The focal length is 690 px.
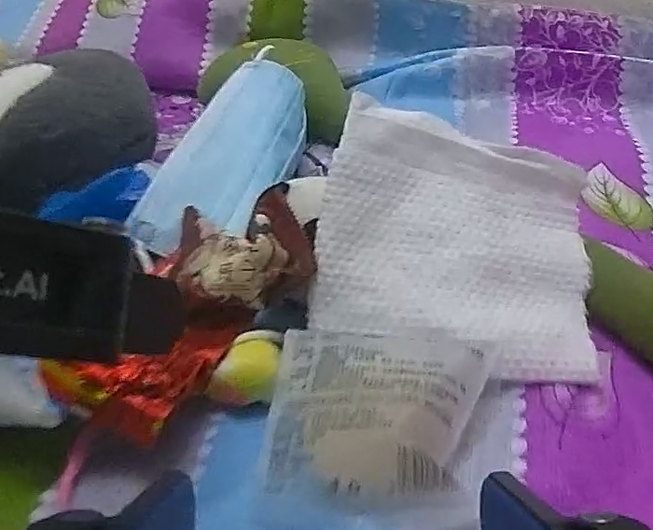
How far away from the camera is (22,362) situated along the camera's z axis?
0.24 m

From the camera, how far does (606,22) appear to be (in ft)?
1.54

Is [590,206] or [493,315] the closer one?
[493,315]

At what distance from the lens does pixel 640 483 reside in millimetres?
217

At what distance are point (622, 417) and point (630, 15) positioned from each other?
358mm

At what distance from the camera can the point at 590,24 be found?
0.47 meters

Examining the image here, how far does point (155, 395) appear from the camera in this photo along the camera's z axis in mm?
232

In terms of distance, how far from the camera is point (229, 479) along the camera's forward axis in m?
0.24

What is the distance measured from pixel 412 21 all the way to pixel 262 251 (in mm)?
323

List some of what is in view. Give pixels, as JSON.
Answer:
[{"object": "clear packet", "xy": [372, 425]}]

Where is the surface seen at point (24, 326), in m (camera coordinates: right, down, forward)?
(-0.046, 0.009, 0.098)

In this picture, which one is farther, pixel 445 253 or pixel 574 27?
pixel 574 27

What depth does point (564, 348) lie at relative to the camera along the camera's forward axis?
0.853ft

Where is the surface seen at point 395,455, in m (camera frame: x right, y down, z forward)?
(0.022, 0.060, 0.214)

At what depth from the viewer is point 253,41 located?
0.55 metres

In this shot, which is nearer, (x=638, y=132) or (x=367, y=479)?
(x=367, y=479)

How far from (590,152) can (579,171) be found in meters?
0.10

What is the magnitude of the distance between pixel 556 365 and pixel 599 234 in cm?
10.2
